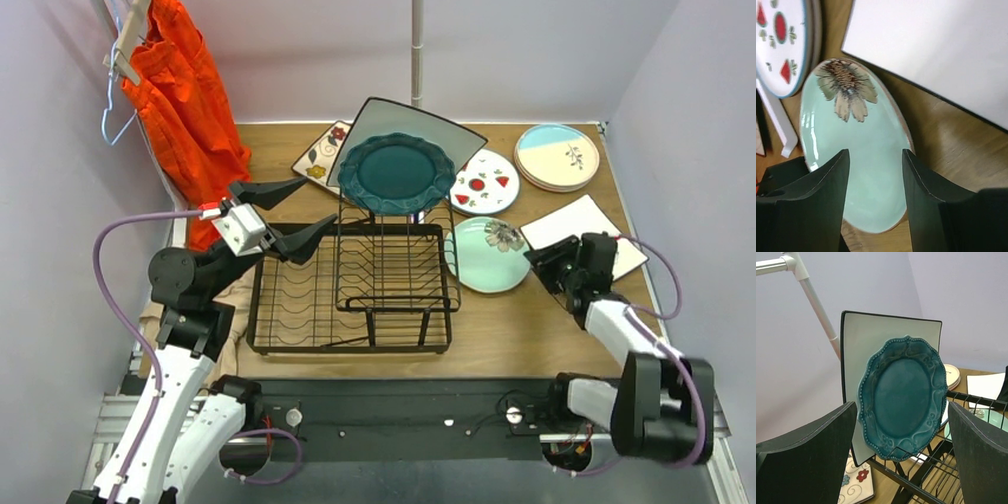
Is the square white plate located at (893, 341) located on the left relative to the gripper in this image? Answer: Yes.
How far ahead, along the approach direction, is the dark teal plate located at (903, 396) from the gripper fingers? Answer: The approach-axis offset between the TCP and the dark teal plate located at (903, 396) is 0.12 metres.
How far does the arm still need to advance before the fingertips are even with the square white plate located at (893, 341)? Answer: The gripper's remaining advance to be level with the square white plate located at (893, 341) is 0.15 metres.
